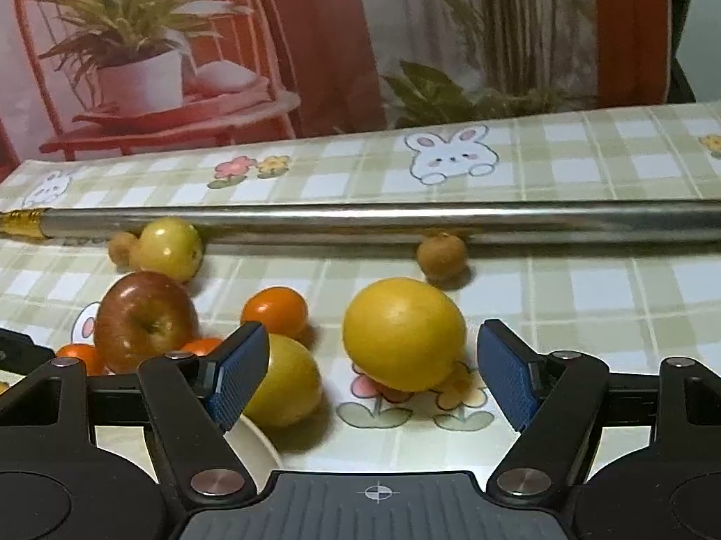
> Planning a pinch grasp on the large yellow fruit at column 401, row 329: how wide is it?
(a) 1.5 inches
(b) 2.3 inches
b
